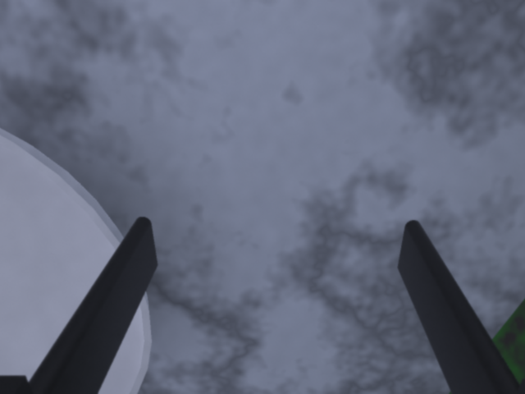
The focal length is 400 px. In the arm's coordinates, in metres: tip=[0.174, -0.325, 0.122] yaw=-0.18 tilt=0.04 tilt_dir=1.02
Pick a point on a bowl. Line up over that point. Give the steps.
Bowl: pixel (17, 255)
Going straight down, the gripper lands at: (277, 166)
Error right in the image ≈ -0.125 m
Error up in the image ≈ -0.045 m
Image right, in the arm's axes = (cos(yaw), sin(yaw)) = (cos(-0.18), sin(-0.18)) = (0.984, -0.179)
Image up, in the arm's axes = (-sin(yaw), cos(yaw)) = (0.179, 0.984)
Move = error right × image right + error up × image up = -0.125 × (0.984, -0.179) + (-0.045) × (0.179, 0.984) = (-0.131, -0.022) m
Target = tip + move = (0.174, -0.325) + (-0.131, -0.022) = (0.043, -0.347) m
Length of the move = √((-0.131)² + (-0.022)²) = 0.133 m
Lined up to begin with (within 0.02 m)? 0.133 ≥ 0.02, so no
